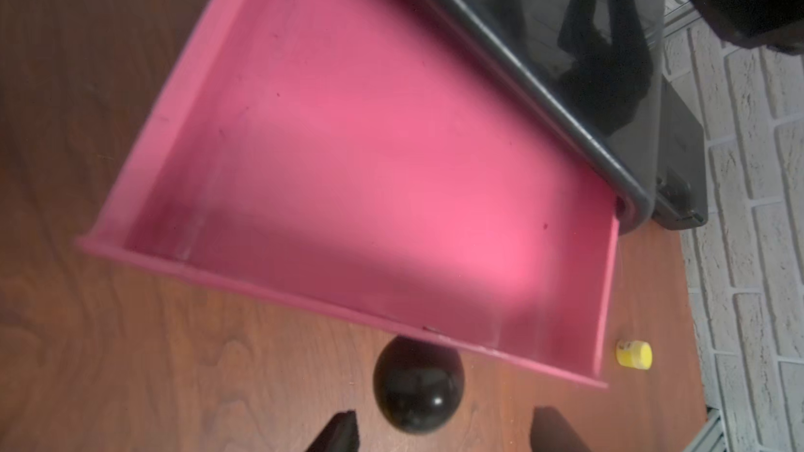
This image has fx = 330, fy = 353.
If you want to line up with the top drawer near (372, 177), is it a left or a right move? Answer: left
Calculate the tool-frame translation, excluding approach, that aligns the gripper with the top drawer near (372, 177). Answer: left: 2.7 cm, up: 5.2 cm
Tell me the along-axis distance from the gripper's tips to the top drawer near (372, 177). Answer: 5.0 cm
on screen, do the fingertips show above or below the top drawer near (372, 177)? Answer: below
